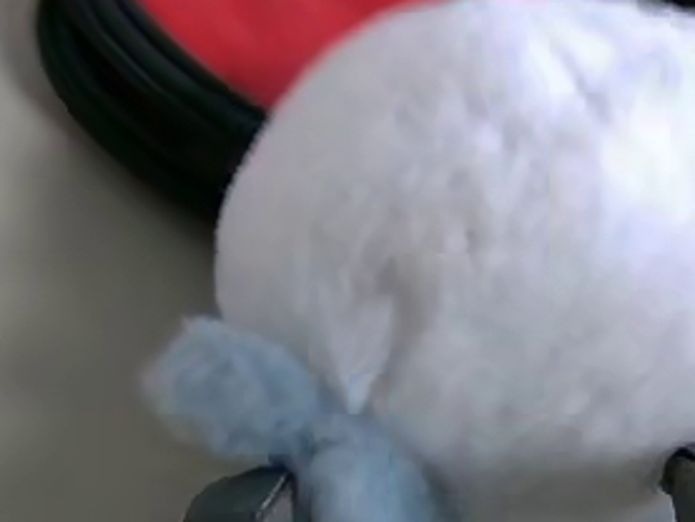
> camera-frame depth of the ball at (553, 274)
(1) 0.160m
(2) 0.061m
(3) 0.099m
(3)
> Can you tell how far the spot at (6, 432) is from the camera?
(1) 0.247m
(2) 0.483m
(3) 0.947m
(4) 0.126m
(4)
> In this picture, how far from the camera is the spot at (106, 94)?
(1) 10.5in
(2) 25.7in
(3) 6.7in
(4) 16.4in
(3)
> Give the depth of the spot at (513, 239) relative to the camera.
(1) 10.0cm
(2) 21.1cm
(1)
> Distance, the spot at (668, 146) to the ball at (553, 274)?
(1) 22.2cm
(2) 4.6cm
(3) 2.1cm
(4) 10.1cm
(3)
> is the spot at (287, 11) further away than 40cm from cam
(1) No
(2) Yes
(1)
